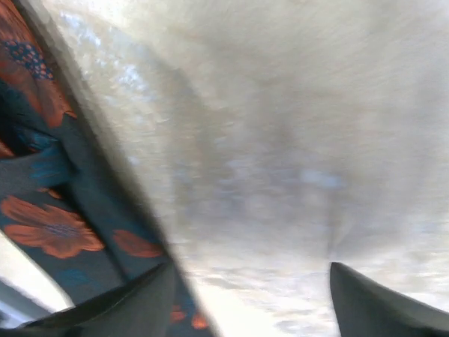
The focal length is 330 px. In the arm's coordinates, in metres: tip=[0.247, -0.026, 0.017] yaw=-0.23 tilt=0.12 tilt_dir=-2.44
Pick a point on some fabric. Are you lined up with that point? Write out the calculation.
Fabric: at (69, 215)
Going straight down, the gripper lands at: (253, 241)
Offset right in the picture: about -0.075 m
Offset up in the picture: about 0.026 m
Picture right, in the arm's axes = (cos(yaw), sin(yaw)) = (cos(-0.23), sin(-0.23)) = (0.974, -0.228)
Picture up, in the arm's axes = (-sin(yaw), cos(yaw)) = (0.228, 0.974)
Move = offset right * picture right + offset up * picture up = -0.075 * (0.974, -0.228) + 0.026 * (0.228, 0.974) = (-0.067, 0.042) m
New position = tip + move = (0.247, -0.026) + (-0.067, 0.042) = (0.180, 0.016) m
Distance to move = sqrt((-0.067)^2 + 0.042^2) = 0.079 m
Lined up (within 0.02 m)? 0.079 >= 0.02, so no
